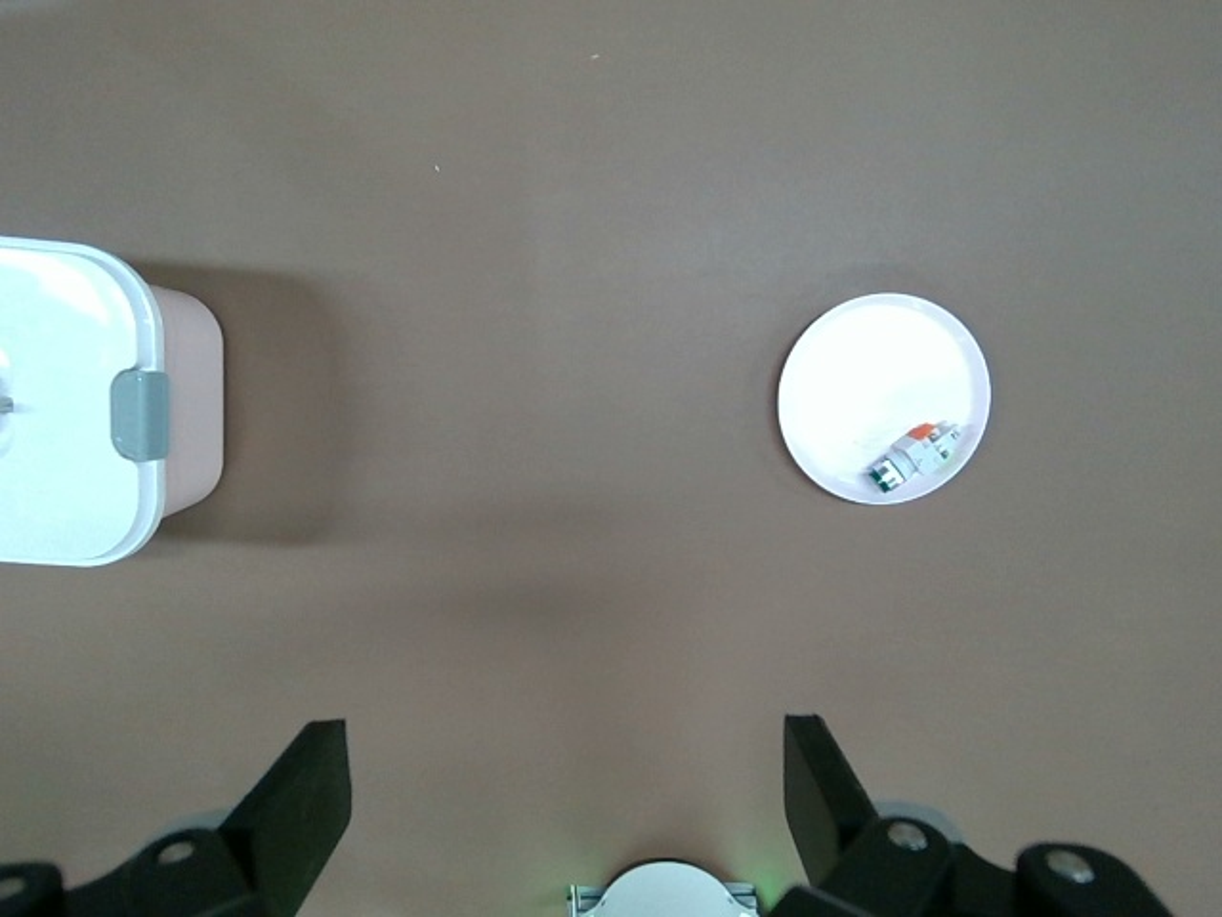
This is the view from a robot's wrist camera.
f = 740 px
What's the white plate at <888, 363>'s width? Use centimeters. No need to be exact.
roughly 19 centimeters
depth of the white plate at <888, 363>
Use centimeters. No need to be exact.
roughly 65 centimeters
